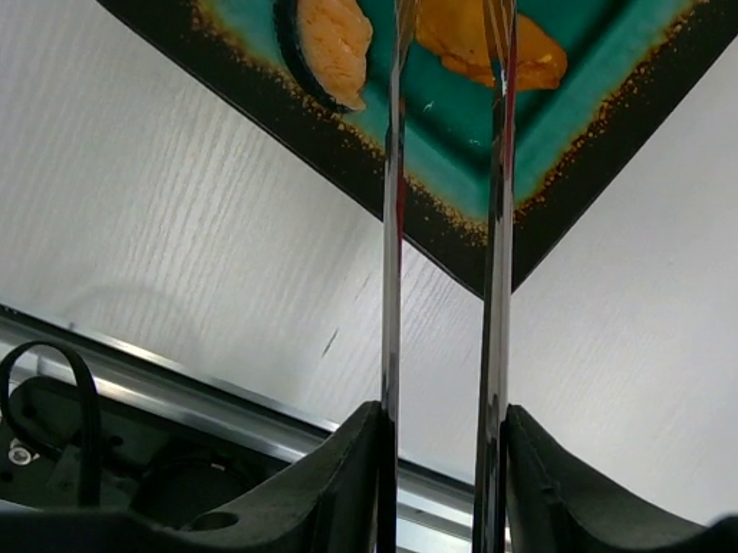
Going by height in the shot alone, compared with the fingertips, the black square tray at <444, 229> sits higher.
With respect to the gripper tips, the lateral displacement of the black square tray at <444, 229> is 3mm to the left.
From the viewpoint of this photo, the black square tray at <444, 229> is 259mm away.
